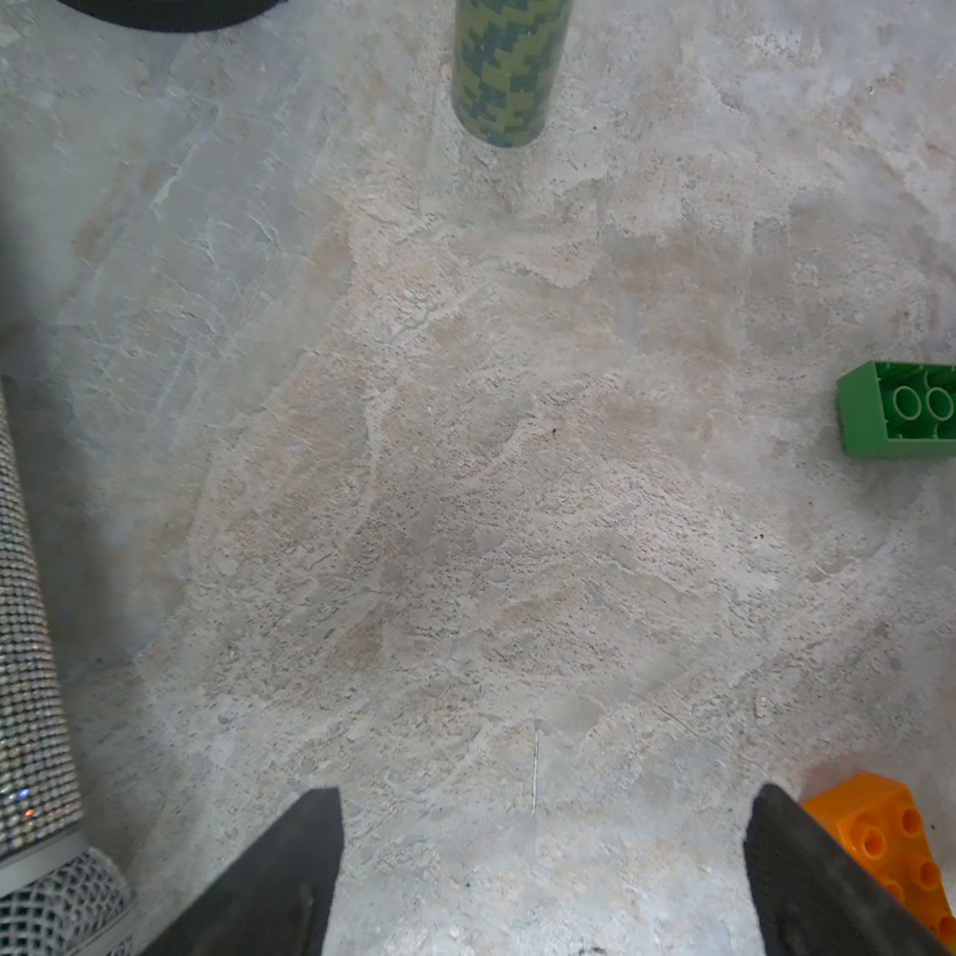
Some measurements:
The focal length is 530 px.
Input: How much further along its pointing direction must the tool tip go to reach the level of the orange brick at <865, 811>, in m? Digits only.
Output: 0.050
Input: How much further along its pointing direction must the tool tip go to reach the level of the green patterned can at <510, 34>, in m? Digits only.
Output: 0.155
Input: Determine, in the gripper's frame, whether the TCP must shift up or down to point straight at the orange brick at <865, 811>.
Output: down
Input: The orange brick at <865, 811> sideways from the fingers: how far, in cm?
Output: right by 10.5
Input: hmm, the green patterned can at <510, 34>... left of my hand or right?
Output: left
